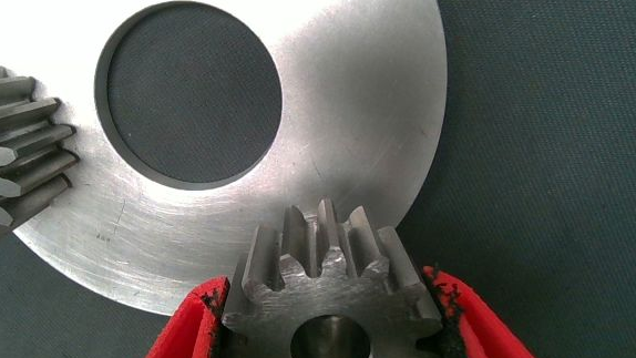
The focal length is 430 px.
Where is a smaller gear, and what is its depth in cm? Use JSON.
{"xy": [332, 344], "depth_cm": 8.4}
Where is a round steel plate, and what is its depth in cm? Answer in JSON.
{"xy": [369, 77], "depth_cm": 11.1}
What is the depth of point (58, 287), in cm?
14.0
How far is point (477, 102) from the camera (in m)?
0.121
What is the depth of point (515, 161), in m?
0.126
